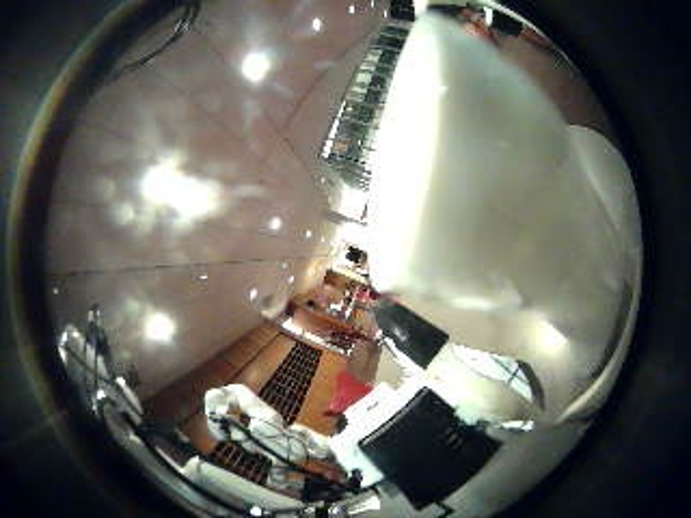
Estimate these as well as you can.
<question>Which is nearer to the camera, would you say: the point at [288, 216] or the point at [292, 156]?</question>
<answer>The point at [292, 156].</answer>
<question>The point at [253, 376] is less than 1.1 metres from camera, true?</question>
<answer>No.</answer>
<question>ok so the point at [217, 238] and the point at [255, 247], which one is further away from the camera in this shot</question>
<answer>The point at [255, 247].</answer>
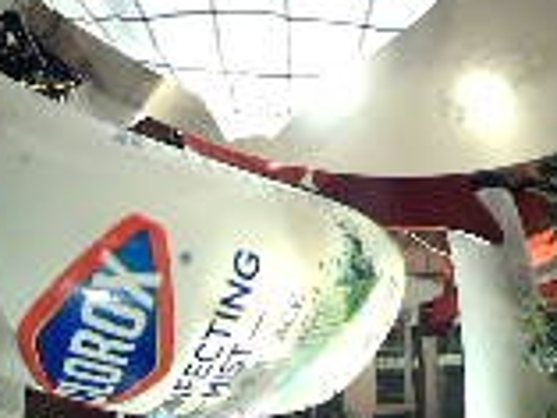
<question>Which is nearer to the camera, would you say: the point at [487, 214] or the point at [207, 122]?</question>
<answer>The point at [207, 122].</answer>
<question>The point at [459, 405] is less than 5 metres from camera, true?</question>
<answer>Yes.</answer>
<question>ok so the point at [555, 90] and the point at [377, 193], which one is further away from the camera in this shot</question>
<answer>The point at [377, 193].</answer>
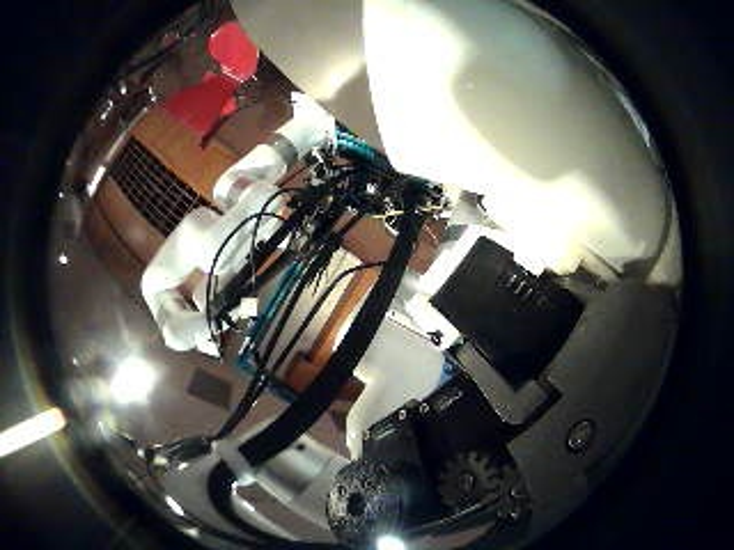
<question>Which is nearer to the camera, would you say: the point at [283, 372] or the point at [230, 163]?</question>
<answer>The point at [230, 163].</answer>
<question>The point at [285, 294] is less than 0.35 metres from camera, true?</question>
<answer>No.</answer>
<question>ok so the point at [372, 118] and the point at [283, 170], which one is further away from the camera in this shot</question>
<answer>The point at [283, 170].</answer>
